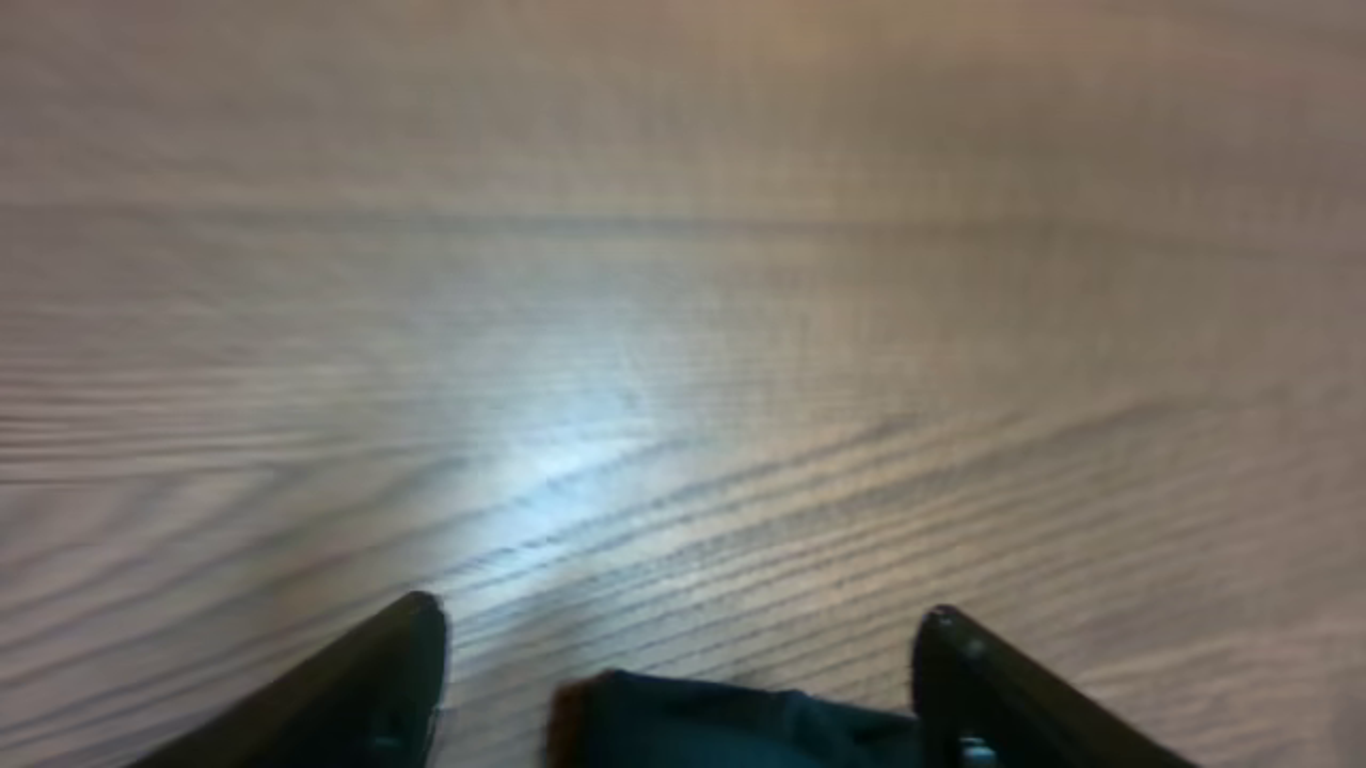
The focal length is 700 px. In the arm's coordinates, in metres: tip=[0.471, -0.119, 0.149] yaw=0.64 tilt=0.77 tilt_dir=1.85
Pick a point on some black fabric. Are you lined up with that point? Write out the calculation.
Black fabric: at (662, 724)
Spot straight below the gripper: (531, 590)
Error right in the picture ≈ 0.047 m
Error up in the picture ≈ -0.045 m
Picture right, in the arm's axes = (cos(yaw), sin(yaw)) = (cos(0.64), sin(0.64)) = (0.802, 0.597)
Picture up, in the arm's axes = (-sin(yaw), cos(yaw)) = (-0.597, 0.802)
Move = error right × picture right + error up × picture up = 0.047 × (0.802, 0.597) + (-0.045) × (-0.597, 0.802) = (0.065, -0.008) m
New position = tip + move = (0.471, -0.119) + (0.065, -0.008) = (0.536, -0.127) m
Length of the move = √(0.065² + (-0.008)²) = 0.065 m
Lined up (within 0.02 m)? 0.065 ≥ 0.02, so no
